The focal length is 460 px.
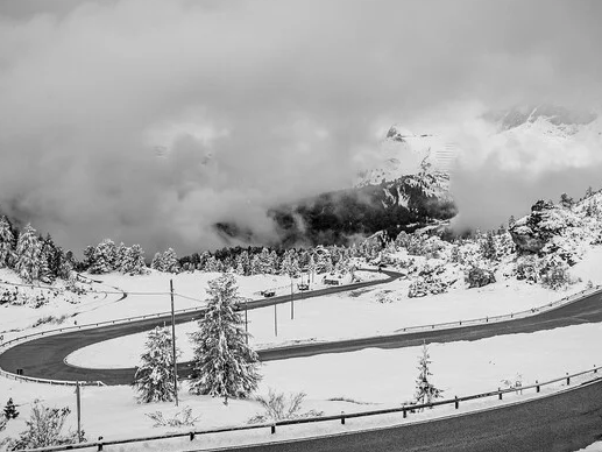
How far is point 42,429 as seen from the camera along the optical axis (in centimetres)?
1767

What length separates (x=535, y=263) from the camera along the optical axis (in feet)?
237

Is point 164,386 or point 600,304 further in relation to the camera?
point 600,304

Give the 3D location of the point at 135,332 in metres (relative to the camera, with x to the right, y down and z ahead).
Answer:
(-23.58, 15.33, 67.15)

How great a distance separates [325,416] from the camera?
20.0 metres

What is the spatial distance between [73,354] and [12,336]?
754 inches

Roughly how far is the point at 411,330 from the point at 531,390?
29.7 m

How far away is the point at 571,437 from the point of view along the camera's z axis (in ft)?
64.0

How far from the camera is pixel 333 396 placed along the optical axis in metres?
32.1

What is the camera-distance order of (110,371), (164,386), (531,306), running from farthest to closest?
(531,306) > (110,371) > (164,386)

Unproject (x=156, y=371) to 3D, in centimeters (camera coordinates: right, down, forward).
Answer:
(-915, 928, 2985)

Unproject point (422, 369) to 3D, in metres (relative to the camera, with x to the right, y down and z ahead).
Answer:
(6.63, 7.80, 24.82)

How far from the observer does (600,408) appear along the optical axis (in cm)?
2304

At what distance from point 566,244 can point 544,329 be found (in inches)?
1255

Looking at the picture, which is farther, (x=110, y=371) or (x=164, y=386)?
(x=110, y=371)

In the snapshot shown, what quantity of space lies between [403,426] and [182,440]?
9.23 m

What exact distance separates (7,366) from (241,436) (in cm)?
4322

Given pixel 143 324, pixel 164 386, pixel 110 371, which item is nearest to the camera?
pixel 164 386

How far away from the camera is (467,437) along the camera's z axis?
61.7ft

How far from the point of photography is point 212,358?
30351mm

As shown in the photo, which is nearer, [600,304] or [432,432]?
[432,432]

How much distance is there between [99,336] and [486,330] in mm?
50669

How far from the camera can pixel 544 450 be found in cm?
1801
